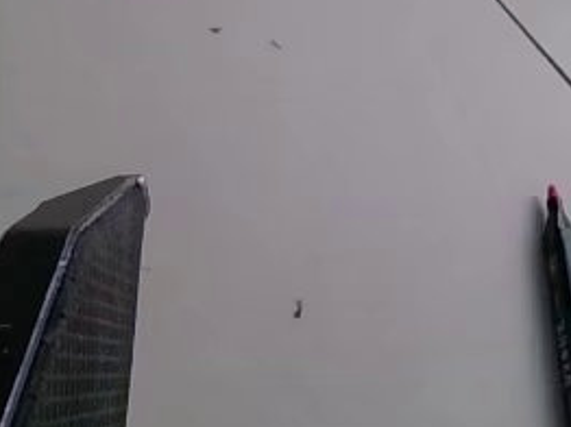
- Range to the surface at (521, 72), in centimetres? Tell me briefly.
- That's 34.1 cm.
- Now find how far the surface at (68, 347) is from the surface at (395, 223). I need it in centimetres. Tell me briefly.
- It's about 21.5 cm.
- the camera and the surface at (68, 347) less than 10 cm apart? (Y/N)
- Y
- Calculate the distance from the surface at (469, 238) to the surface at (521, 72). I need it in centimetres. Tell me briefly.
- Around 9.0 cm, point to point.
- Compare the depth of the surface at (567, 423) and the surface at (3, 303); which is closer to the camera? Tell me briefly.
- The surface at (3, 303) sits closer.
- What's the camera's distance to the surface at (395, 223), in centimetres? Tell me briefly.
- I'd say 27.8 cm.
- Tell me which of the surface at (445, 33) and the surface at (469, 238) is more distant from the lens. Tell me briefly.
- The surface at (445, 33), I'd say.
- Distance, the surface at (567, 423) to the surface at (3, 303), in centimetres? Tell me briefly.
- About 22.1 cm.
